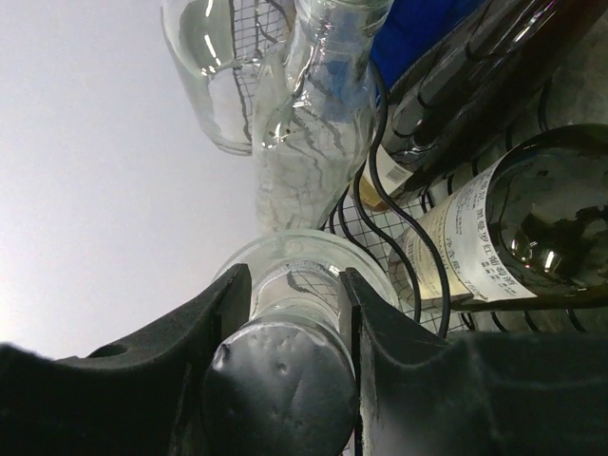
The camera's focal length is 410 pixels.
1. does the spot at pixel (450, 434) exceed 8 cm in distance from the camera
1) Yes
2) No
2
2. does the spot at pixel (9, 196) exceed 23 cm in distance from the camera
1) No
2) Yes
2
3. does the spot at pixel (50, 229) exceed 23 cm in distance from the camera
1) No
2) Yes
2
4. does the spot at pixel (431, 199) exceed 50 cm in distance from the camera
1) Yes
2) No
2
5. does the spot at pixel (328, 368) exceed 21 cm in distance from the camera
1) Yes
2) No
2
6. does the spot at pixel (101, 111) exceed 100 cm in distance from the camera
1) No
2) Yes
1
